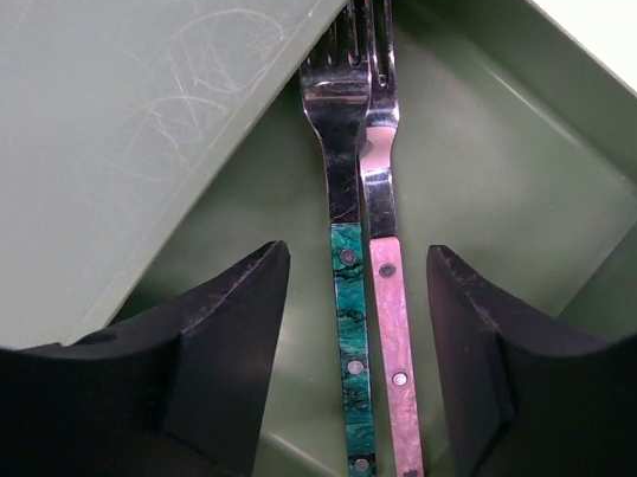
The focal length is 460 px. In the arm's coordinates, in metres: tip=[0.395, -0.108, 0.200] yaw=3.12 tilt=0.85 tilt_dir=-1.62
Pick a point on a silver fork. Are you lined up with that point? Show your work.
Silver fork: at (383, 118)
Spot straight below the gripper: (357, 244)
Offset right in the image ~ 0.009 m
Offset up in the image ~ 0.045 m
Image right, in the arm's axes = (cos(yaw), sin(yaw)) = (cos(3.12), sin(3.12)) = (-1.000, 0.022)
Image up, in the arm's axes = (-sin(yaw), cos(yaw)) = (-0.022, -1.000)
Move = offset right * image right + offset up * image up = 0.009 * (-1.000, 0.022) + 0.045 * (-0.022, -1.000) = (-0.010, -0.045) m
New position = tip + move = (0.395, -0.108) + (-0.010, -0.045) = (0.385, -0.153) m
Length of the move = sqrt((-0.010)**2 + (-0.045)**2) = 0.046 m
Lined up (within 0.02 m)? 0.046 >= 0.02, so no
